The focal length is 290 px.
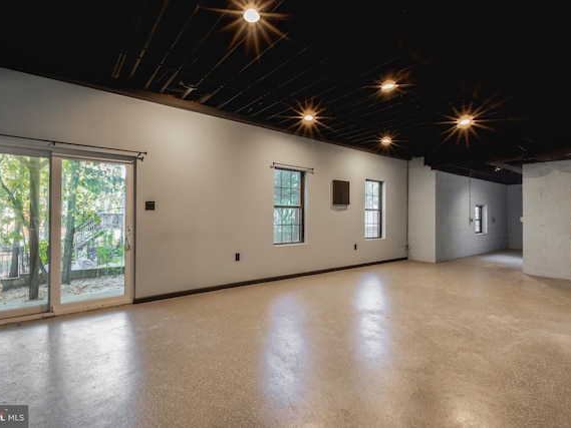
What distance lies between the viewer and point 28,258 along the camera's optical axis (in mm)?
3306

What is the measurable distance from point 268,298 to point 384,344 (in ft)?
6.19

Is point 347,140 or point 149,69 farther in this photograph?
point 347,140

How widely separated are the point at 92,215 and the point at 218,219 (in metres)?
1.68

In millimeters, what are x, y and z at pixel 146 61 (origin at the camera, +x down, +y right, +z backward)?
(-1689, -1548, -3192)

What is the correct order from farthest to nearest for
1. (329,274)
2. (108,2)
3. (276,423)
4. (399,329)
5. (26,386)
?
(329,274)
(399,329)
(108,2)
(26,386)
(276,423)

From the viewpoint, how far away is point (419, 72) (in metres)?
3.33

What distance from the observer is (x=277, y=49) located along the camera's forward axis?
2989mm

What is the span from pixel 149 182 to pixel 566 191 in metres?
7.56

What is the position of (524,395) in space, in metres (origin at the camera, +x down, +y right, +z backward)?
(1.21, 1.59, -1.97)

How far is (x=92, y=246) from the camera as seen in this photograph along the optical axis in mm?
3716

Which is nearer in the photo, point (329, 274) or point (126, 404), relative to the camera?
point (126, 404)

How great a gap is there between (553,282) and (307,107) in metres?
5.62

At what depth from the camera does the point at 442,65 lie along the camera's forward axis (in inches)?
93.5

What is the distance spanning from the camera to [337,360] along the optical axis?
2417 millimetres

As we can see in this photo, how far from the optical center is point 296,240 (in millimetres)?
5818

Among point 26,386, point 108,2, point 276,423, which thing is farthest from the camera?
point 108,2

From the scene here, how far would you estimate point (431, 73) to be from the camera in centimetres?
333

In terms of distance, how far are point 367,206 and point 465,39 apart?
5.22 m

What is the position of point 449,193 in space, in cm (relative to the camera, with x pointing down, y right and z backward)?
(-55, 444, -801)

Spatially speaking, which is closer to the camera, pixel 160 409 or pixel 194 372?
pixel 160 409

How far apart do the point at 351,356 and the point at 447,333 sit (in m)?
1.21

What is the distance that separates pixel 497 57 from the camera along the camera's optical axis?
2.35m
